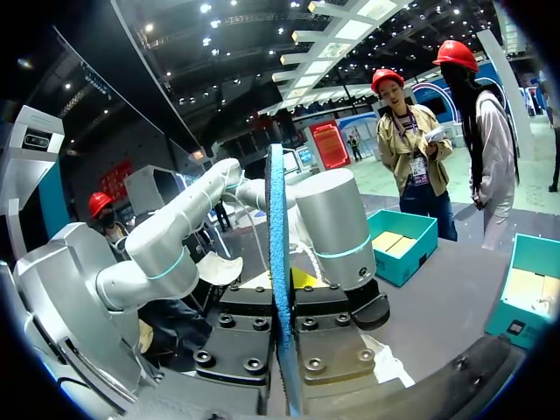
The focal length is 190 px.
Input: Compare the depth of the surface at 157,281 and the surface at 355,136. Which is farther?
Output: The surface at 355,136.
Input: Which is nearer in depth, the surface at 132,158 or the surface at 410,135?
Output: The surface at 410,135.
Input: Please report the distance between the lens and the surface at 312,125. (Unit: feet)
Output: Approx. 25.7 ft.
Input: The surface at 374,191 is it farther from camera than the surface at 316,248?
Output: Yes.
